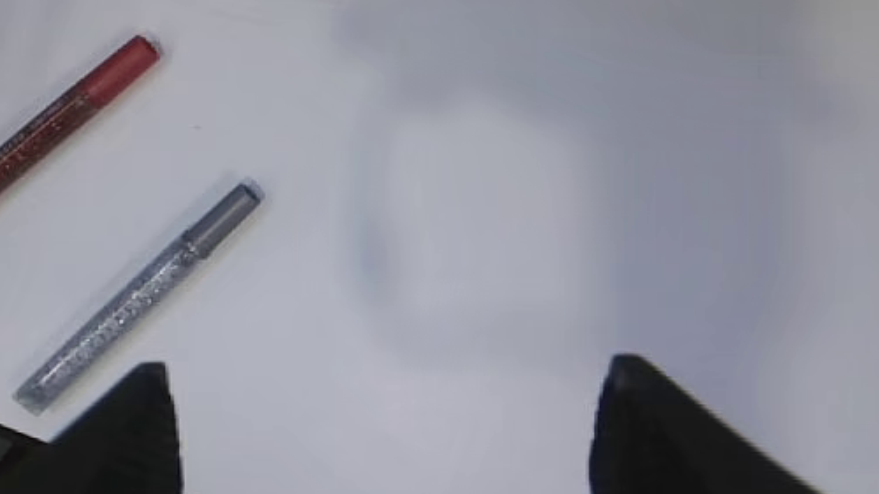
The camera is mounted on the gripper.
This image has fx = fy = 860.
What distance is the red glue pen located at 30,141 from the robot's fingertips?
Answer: 277 millimeters
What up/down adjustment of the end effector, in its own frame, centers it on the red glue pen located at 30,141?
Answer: down by 50 millimeters
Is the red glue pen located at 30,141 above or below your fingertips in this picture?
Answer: above
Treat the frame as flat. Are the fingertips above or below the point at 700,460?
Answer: above
